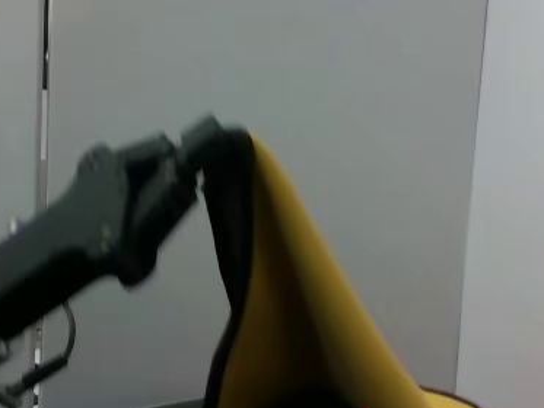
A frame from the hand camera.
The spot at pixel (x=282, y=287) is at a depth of 48 centimetres.
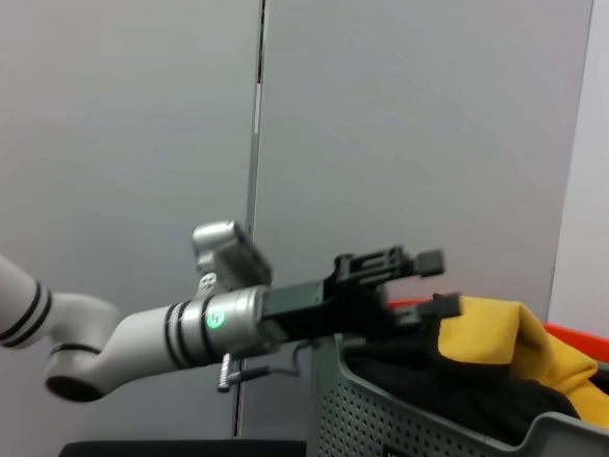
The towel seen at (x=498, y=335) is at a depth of 51 centimetres.
